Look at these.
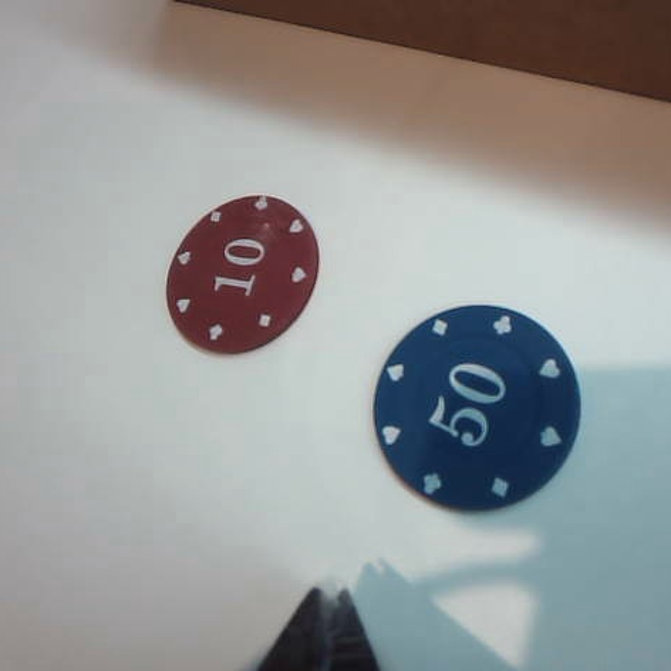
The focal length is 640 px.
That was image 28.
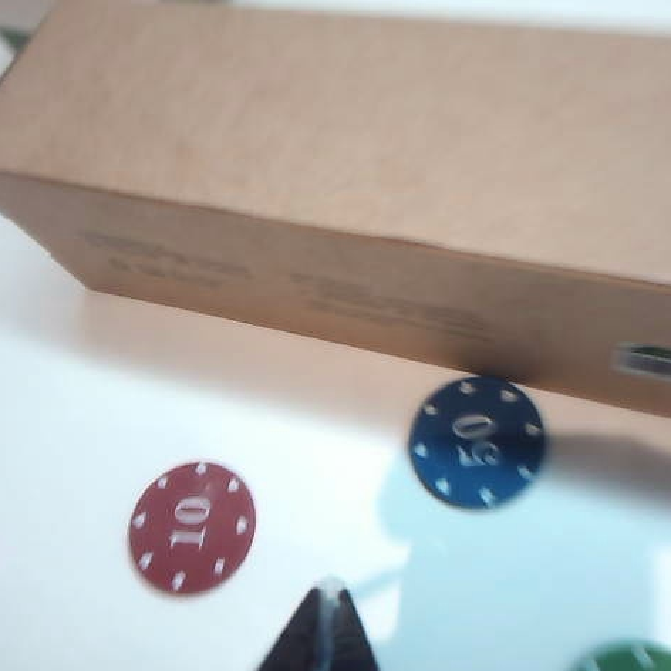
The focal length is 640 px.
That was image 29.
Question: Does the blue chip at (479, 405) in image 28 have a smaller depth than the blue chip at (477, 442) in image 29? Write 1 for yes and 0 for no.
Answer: 1

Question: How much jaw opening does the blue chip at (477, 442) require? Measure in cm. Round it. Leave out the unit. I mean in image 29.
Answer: 4

